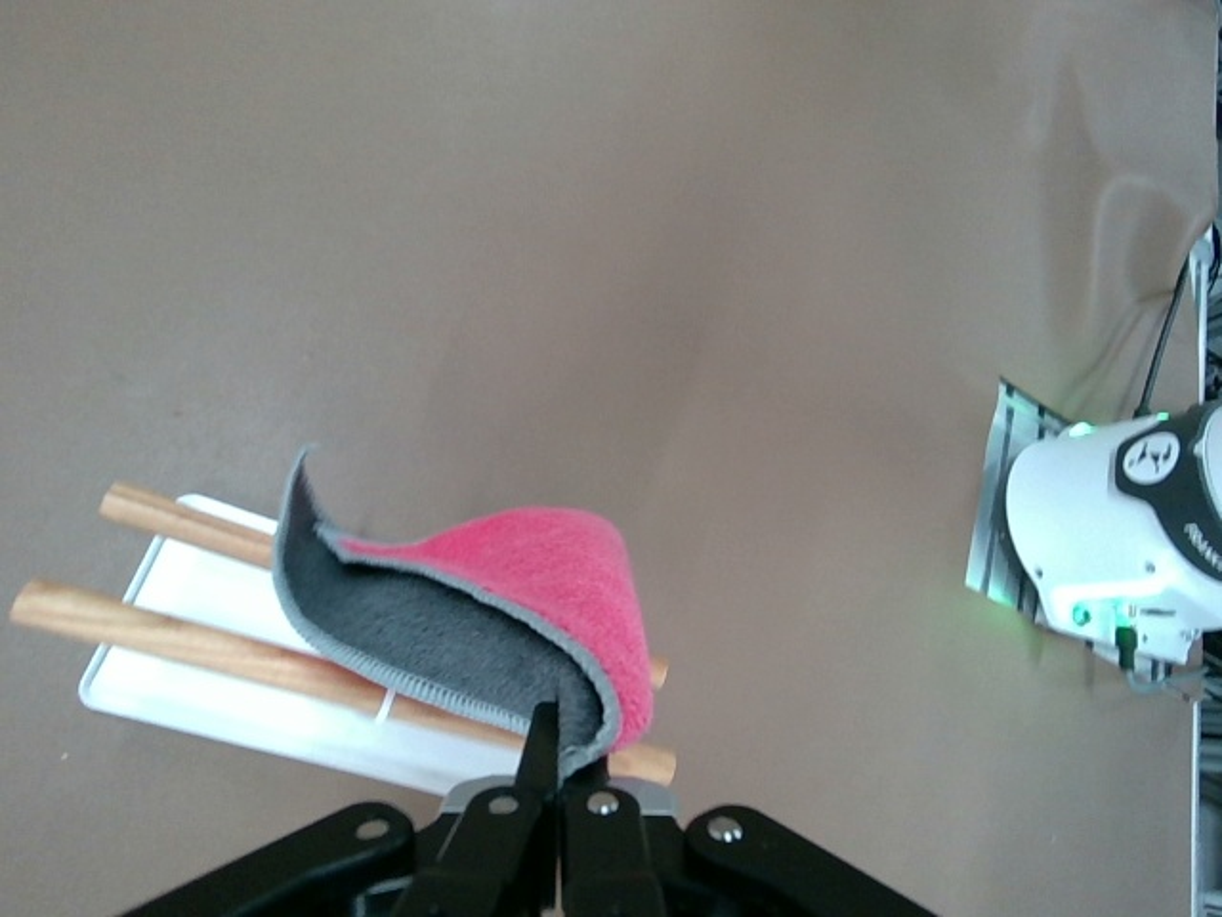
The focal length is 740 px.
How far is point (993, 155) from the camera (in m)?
0.717
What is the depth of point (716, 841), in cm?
10.6
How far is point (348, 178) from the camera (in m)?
0.456
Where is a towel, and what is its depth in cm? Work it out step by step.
Position in the image: (480, 612)
Opposite edges: (274, 582), (648, 661)
Size in pixels = √((648 - 274)² + (661 - 582)²) = 382 px
Physical size ≈ 9.1 cm
Depth = focal length × physical size / size in pixels = 740 × 9.1 / 382 = 17.6 cm
